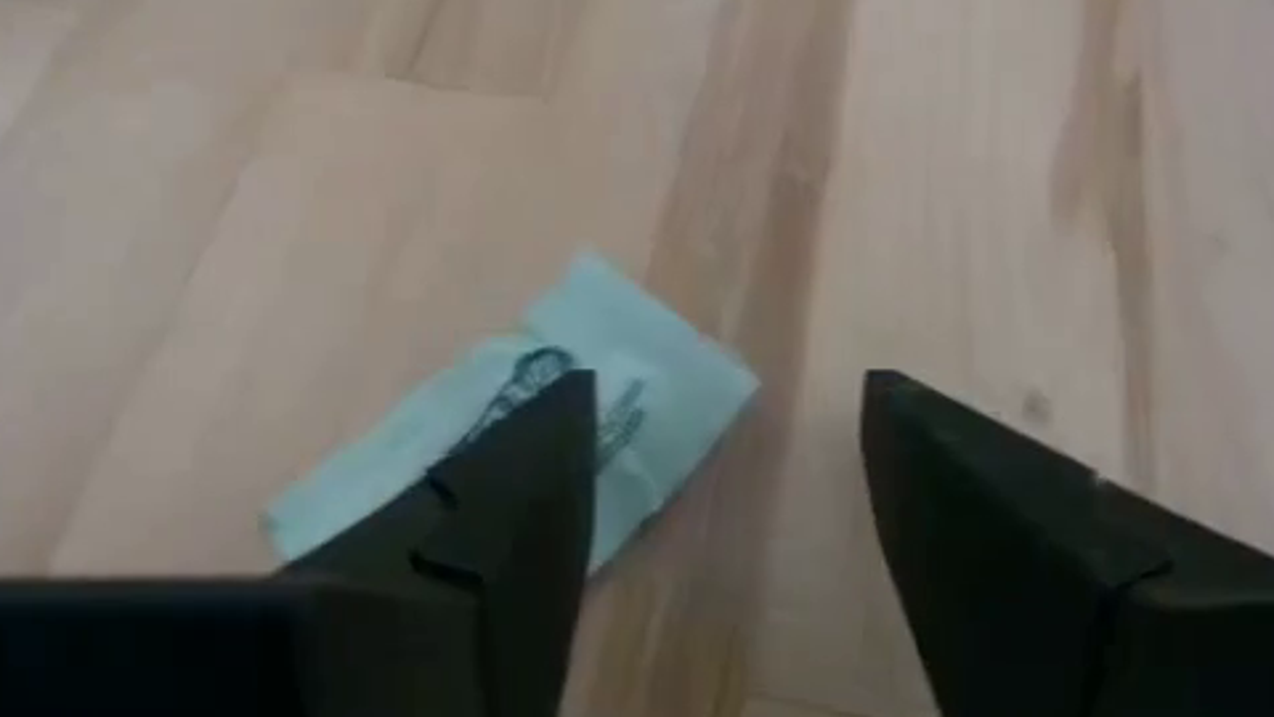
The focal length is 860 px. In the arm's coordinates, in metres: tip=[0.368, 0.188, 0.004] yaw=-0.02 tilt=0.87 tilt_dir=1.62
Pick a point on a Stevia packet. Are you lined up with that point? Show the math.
Stevia packet: pixel (635, 351)
Where the gripper would land if lowered straight down: (724, 421)
Error right in the image ≈ -0.012 m
Error up in the image ≈ 0.010 m
Image right, in the arm's axes = (cos(yaw), sin(yaw)) = (cos(-0.02), sin(-0.02)) = (1.000, -0.020)
Image up, in the arm's axes = (-sin(yaw), cos(yaw)) = (0.020, 1.000)
Move = error right · image right + error up · image up = -0.012 · (1.000, -0.020) + 0.010 · (0.020, 1.000) = (-0.012, 0.010) m
New position = tip + move = (0.368, 0.188) + (-0.012, 0.010) = (0.356, 0.198) m
Length of the move = √((-0.012)² + 0.010²) = 0.016 m
Lined up (within 0.02 m)? 0.016 < 0.02, so yes
